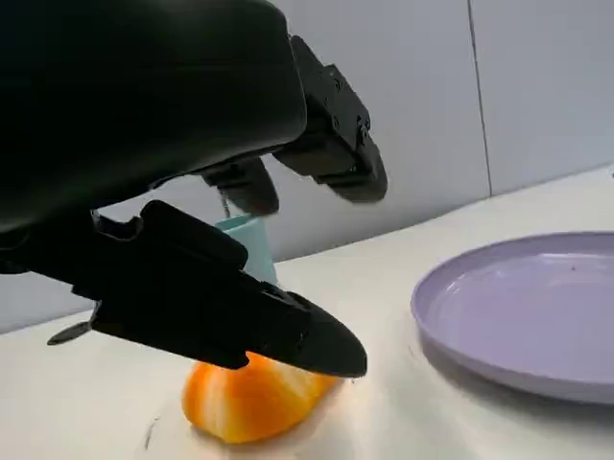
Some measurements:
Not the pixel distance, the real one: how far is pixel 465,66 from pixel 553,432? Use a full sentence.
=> The vector from pixel 465,66 to pixel 553,432 has a length of 51.1 cm.
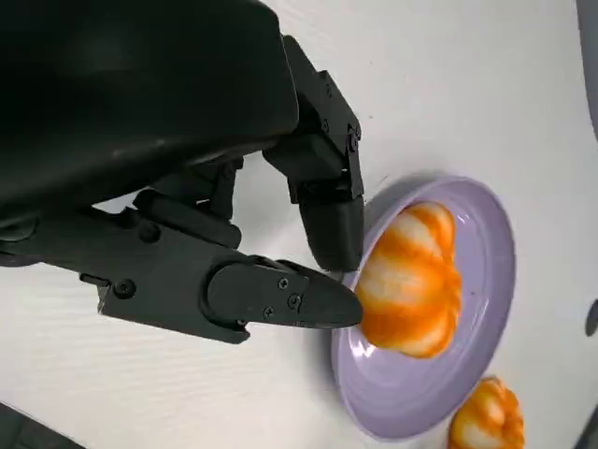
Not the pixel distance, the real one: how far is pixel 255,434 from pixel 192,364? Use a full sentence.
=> The vector from pixel 255,434 to pixel 192,364 has a length of 7.3 cm.
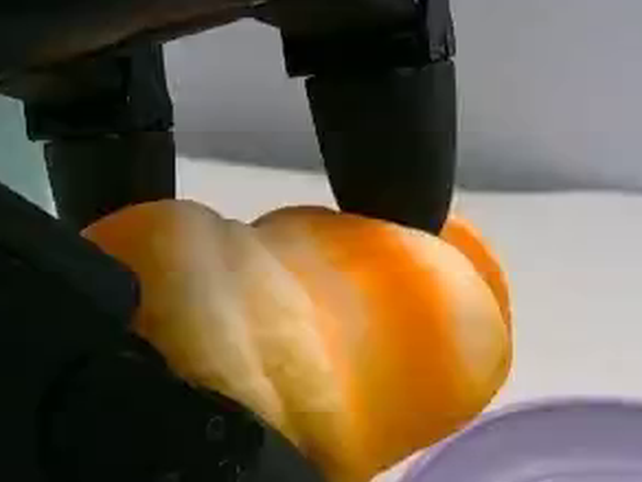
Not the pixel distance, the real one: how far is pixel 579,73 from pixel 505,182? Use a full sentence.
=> The vector from pixel 579,73 to pixel 505,182 has a length of 8.3 cm.
